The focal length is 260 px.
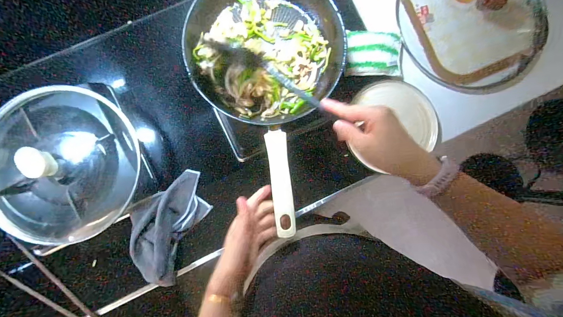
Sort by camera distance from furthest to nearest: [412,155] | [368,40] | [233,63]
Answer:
[368,40] → [233,63] → [412,155]

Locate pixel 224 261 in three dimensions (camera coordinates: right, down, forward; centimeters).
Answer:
(-8.4, 15.3, 39.0)

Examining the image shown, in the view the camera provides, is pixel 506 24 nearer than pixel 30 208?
No

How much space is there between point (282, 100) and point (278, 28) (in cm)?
13.6

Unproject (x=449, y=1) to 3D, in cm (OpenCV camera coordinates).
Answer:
(36.3, -34.0, 57.1)

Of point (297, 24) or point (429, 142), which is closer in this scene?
point (297, 24)

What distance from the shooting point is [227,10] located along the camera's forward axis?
478mm

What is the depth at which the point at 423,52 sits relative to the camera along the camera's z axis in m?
0.57

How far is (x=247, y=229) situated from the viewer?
15.72 inches

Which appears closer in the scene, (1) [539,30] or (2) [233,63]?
(2) [233,63]

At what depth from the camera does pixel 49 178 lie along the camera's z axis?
0.50 metres

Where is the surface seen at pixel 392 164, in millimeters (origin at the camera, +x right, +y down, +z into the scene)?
(134, 7, 318)

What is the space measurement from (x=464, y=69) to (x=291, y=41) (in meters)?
0.39

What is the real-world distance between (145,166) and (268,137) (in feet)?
0.87

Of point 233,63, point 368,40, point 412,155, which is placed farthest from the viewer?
point 368,40

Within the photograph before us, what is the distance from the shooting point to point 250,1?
484 mm

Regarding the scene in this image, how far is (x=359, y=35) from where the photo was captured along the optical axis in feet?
1.76

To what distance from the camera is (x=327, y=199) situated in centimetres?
54.3

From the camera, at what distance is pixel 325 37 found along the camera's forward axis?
1.592 ft

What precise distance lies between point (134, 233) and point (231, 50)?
377 millimetres

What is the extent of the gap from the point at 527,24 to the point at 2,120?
3.398ft

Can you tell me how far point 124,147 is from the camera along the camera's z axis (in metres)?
0.49

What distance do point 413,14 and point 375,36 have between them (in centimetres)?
10.8
